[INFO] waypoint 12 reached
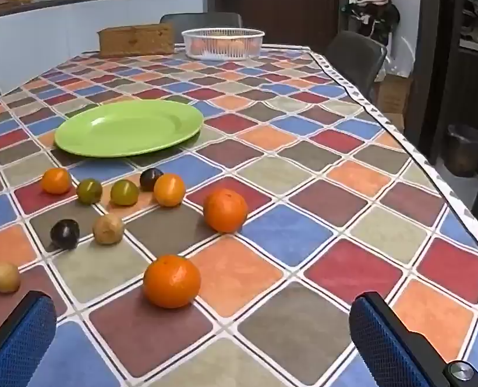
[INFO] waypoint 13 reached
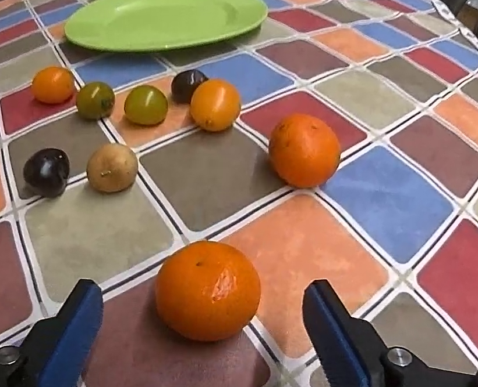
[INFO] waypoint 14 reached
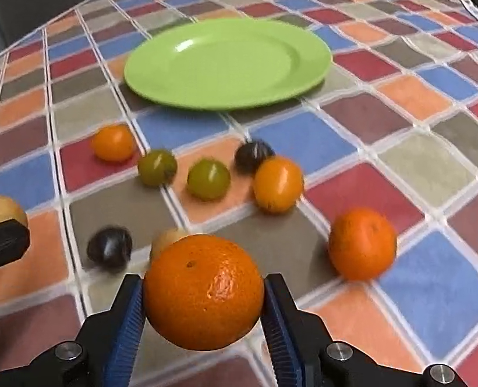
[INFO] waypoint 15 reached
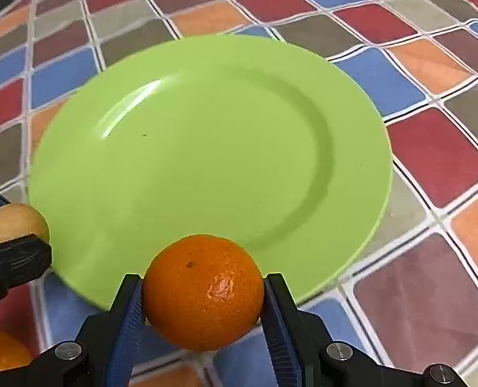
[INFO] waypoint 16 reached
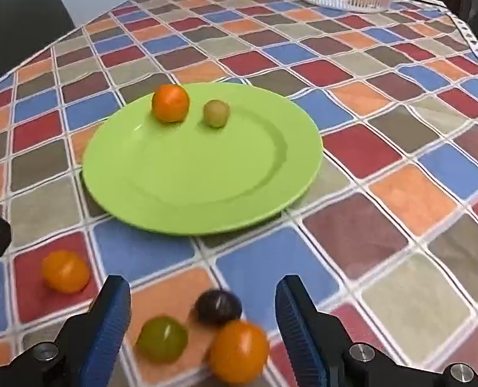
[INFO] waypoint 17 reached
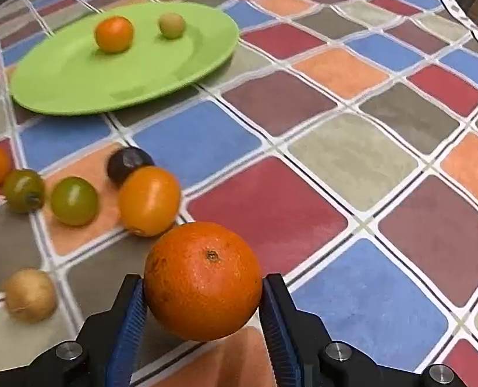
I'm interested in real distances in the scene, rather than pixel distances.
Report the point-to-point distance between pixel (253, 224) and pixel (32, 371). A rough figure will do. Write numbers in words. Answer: fourteen centimetres
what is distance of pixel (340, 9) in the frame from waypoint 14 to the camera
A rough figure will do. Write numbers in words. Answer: fifty-two centimetres
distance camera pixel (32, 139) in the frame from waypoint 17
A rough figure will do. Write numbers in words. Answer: twenty-four centimetres
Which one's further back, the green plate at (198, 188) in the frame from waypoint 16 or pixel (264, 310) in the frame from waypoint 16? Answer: the green plate at (198, 188) in the frame from waypoint 16
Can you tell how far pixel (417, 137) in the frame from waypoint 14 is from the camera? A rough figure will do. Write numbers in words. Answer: twenty-eight centimetres
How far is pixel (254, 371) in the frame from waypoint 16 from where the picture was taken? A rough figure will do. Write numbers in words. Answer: eighteen centimetres
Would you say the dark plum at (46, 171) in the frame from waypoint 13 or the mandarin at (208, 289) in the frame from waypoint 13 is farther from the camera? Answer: the dark plum
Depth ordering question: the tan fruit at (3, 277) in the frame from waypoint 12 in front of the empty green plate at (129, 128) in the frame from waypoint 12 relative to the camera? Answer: yes
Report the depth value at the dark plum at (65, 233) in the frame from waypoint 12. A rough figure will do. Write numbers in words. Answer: twenty-eight centimetres
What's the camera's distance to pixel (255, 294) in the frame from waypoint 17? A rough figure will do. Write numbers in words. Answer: eleven centimetres
